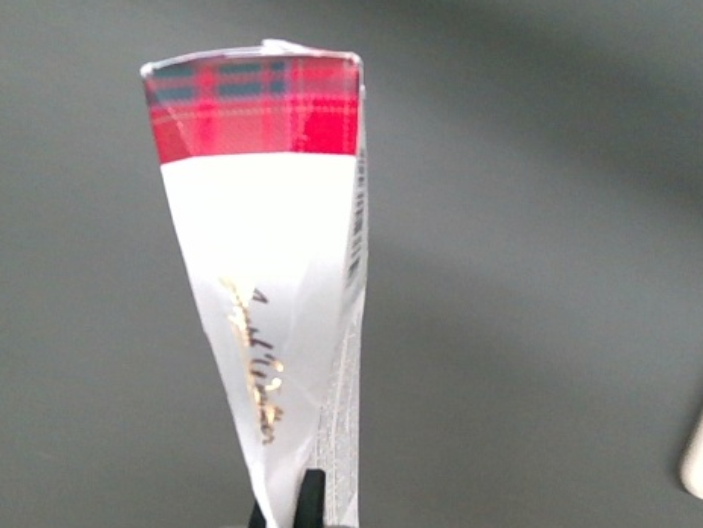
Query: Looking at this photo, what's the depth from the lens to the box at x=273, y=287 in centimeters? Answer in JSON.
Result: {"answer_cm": 11.3}
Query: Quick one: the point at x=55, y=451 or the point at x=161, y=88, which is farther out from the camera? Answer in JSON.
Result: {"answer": "point at x=55, y=451"}
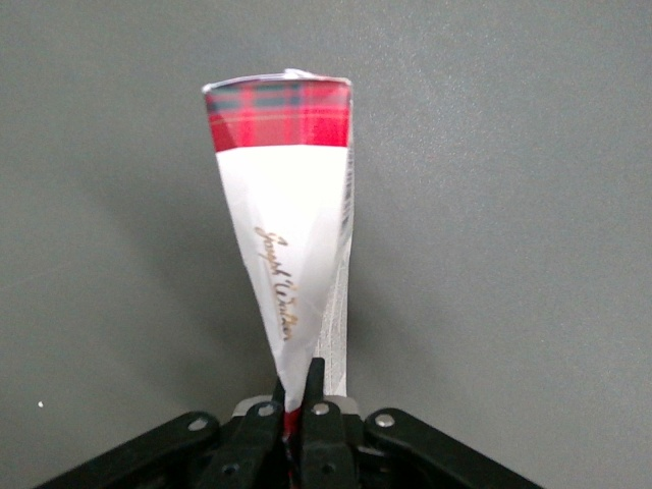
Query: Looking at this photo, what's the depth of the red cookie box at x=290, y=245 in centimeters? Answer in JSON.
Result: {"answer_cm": 11.3}
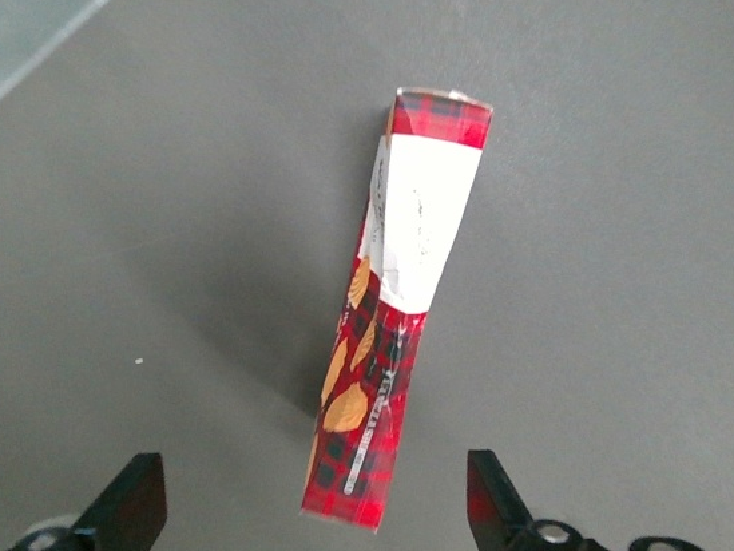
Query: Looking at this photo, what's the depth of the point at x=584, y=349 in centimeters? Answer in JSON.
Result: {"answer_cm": 35.1}
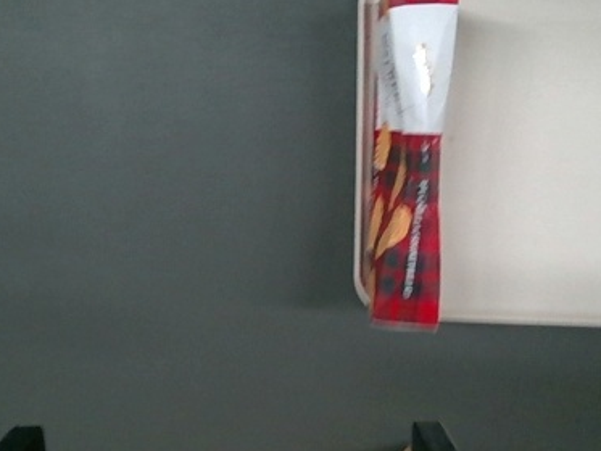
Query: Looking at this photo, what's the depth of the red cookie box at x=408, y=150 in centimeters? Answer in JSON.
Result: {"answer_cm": 40.9}
